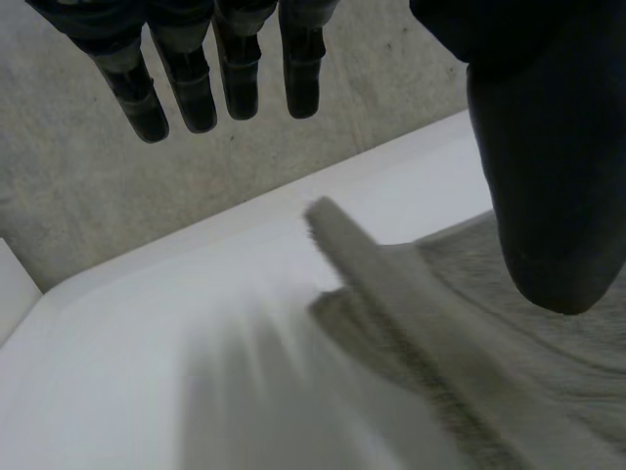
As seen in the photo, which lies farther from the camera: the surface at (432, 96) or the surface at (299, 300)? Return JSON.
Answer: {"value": "surface at (432, 96)"}
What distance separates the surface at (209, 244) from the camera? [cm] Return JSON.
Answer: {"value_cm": 52.2}
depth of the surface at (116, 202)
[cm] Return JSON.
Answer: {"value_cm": 58.5}
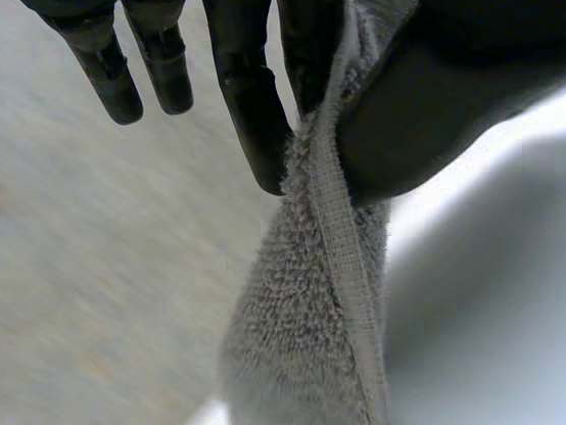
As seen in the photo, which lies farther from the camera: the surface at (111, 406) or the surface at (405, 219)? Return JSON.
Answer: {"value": "surface at (405, 219)"}
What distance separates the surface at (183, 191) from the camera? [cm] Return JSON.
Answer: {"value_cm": 61.4}
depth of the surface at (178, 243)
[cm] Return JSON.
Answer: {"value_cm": 60.0}
